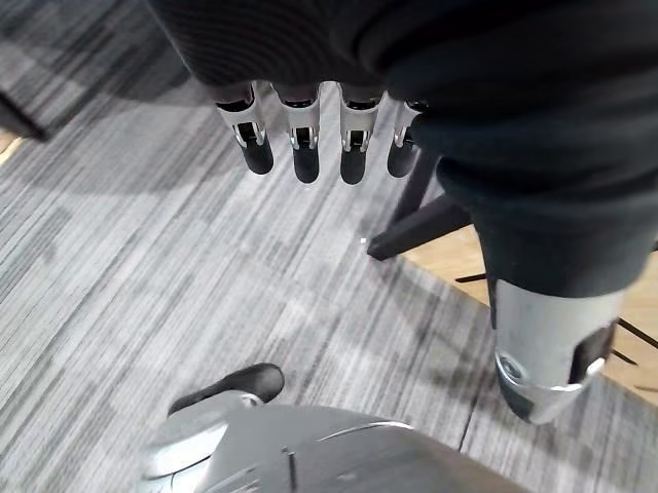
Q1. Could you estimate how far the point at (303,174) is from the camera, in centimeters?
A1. Close to 18.9 cm.

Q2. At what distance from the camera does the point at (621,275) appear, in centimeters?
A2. 7.2 cm or so.

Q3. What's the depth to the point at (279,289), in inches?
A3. Looks like 22.7 in.

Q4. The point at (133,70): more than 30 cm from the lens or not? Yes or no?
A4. yes

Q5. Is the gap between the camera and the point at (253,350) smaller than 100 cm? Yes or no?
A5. yes

